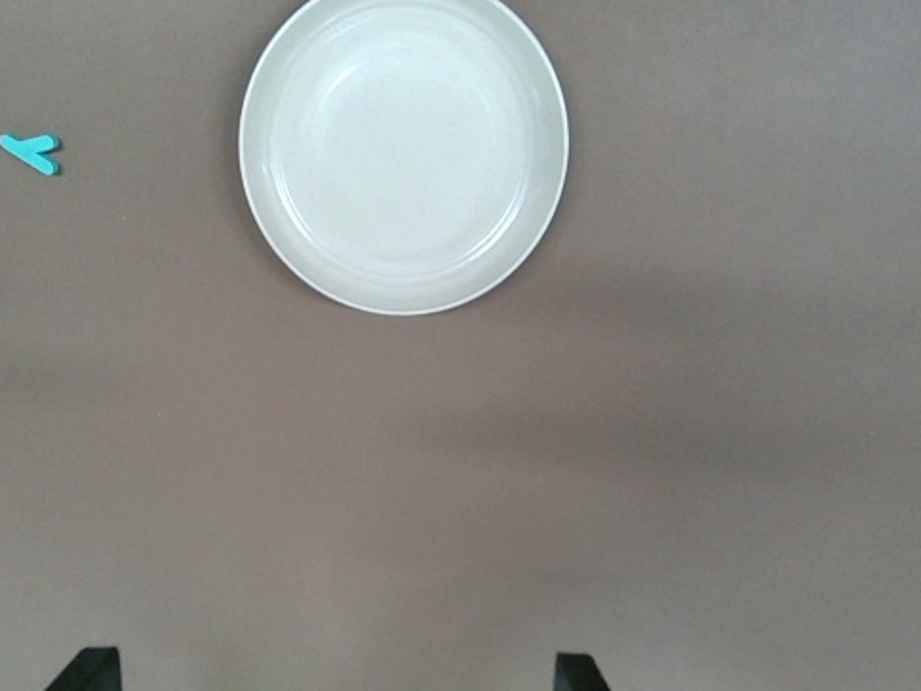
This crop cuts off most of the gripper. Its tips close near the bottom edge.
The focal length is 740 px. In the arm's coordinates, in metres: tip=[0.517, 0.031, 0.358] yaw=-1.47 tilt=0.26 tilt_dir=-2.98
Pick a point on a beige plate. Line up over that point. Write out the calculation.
Beige plate: pixel (404, 139)
Where the gripper would land: (360, 298)
Offset right in the image ≈ 0.029 m
Offset up in the image ≈ 0.098 m
Image right, in the arm's axes = (cos(yaw), sin(yaw)) = (cos(-1.47), sin(-1.47)) = (0.101, -0.995)
Image up, in the arm's axes = (-sin(yaw), cos(yaw)) = (0.995, 0.101)
Move = offset right · image right + offset up · image up = 0.029 · (0.101, -0.995) + 0.098 · (0.995, 0.101) = (0.100, -0.019) m
Target = tip + move = (0.517, 0.031) + (0.100, -0.019) = (0.617, 0.012) m
Distance to move = √(0.100² + (-0.019)²) = 0.102 m
Lined up before the move (within 0.02 m)? 0.102 ≥ 0.02, so no
